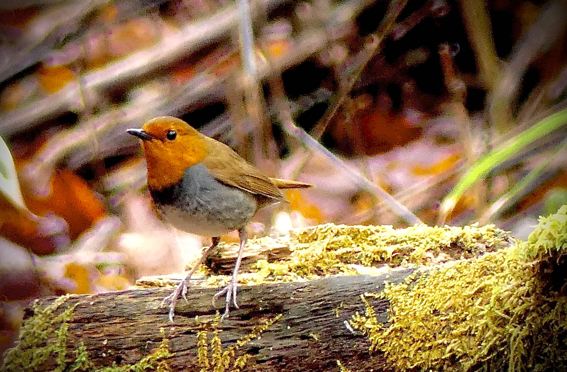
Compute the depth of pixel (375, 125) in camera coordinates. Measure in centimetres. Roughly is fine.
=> 69cm.
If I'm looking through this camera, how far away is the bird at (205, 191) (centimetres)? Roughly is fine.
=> 50cm.
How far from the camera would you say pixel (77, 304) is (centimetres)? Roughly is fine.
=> 47cm.
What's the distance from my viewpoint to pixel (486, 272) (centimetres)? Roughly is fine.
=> 47cm.
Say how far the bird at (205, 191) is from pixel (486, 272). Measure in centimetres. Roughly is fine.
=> 19cm.
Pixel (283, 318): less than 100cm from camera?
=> Yes.
